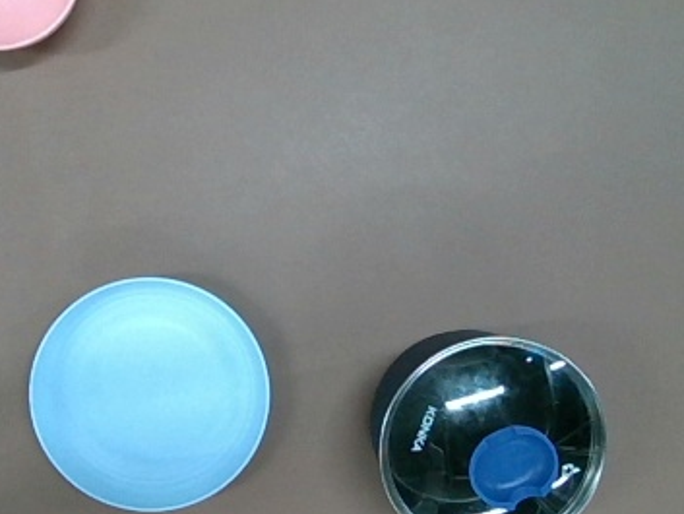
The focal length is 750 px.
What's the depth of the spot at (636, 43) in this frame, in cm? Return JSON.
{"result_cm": 66.2}

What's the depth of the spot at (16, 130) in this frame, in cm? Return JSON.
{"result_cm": 60.6}

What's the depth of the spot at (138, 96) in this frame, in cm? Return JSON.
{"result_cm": 61.7}

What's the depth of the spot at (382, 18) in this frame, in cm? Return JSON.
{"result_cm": 63.8}

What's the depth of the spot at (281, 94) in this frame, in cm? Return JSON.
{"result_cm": 63.1}

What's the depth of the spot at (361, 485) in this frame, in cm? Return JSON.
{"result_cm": 65.1}

